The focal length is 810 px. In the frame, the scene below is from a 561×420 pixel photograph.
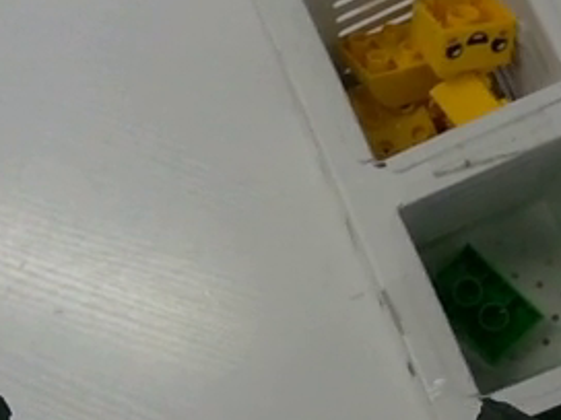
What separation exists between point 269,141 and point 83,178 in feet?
0.346

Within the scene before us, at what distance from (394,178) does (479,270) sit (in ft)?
0.315

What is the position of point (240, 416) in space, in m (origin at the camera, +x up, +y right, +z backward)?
(-0.108, -0.021, -0.410)

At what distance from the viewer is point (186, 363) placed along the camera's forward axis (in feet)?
1.382

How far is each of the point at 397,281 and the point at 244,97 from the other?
19.6 centimetres

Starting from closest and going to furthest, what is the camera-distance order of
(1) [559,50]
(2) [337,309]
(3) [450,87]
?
(1) [559,50]
(3) [450,87]
(2) [337,309]

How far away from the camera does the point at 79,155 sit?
0.459 metres

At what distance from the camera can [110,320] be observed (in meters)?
0.433

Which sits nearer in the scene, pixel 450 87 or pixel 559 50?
pixel 559 50

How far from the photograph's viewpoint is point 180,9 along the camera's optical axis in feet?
1.545

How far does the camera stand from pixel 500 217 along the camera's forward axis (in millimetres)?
391

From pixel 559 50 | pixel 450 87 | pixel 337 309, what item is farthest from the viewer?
pixel 337 309

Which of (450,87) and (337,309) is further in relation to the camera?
(337,309)

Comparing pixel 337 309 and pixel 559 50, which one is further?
pixel 337 309

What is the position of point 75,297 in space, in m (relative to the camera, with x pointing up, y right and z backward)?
(-0.048, -0.112, -0.439)

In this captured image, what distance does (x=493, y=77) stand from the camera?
356 mm

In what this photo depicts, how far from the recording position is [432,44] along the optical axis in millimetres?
335

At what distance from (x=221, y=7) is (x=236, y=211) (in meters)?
0.117

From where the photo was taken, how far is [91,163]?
0.457m

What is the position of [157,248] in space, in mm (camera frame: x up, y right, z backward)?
(-21, -67, -439)

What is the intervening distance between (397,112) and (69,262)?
0.198m

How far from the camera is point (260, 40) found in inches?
18.10

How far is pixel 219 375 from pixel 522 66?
0.209 meters
